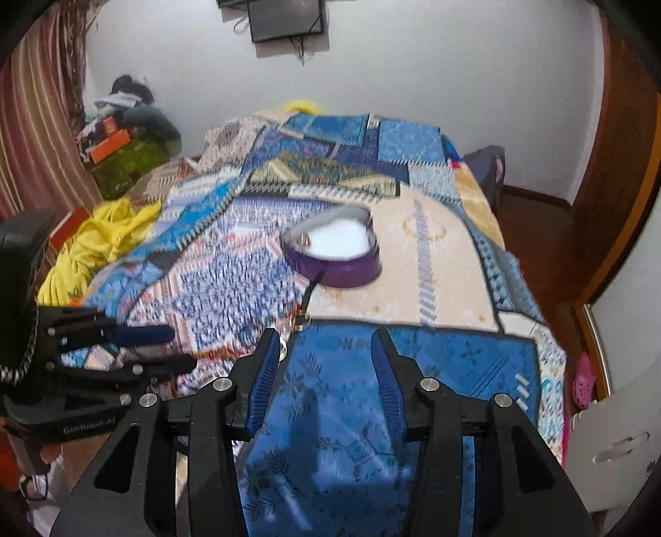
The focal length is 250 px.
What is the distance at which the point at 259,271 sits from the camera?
0.873 feet

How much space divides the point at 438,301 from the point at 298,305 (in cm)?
12.0

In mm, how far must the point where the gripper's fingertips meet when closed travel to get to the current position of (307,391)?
56

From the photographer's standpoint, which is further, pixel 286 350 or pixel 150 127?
pixel 150 127

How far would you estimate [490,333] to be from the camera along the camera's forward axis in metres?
0.166

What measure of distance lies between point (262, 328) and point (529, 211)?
1922 millimetres

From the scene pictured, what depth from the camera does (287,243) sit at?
0.814ft

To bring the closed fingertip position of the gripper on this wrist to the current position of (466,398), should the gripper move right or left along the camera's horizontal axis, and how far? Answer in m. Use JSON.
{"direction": "right", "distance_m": 0.048}

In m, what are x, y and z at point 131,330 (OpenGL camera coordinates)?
(-0.143, -0.043, -0.150)

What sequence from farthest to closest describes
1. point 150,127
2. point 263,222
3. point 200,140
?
1. point 200,140
2. point 150,127
3. point 263,222

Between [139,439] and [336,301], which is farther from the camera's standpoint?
[336,301]

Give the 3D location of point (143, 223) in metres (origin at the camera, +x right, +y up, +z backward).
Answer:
(-0.451, 0.125, -0.521)

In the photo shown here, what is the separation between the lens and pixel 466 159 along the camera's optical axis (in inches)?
47.78

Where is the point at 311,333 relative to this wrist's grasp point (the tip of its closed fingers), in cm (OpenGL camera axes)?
(-0.9, -1.1, -6.8)

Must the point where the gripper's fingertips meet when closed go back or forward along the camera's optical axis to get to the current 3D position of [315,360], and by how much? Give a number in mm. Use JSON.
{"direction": "forward", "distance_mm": 50}

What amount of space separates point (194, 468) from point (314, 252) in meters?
0.213

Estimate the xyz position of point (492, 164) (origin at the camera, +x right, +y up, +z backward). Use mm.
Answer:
(921, 589, -1060)

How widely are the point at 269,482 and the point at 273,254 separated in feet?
0.753

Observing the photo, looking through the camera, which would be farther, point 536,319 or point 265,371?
point 536,319

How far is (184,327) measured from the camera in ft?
0.676

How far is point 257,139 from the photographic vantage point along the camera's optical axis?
1.940 feet

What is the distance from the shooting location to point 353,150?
668 mm

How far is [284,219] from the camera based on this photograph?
1.071ft

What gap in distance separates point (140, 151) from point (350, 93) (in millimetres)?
1360

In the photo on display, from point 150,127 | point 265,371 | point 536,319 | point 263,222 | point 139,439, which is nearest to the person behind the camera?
point 139,439

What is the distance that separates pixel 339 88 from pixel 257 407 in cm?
152.8

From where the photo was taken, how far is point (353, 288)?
0.745 feet
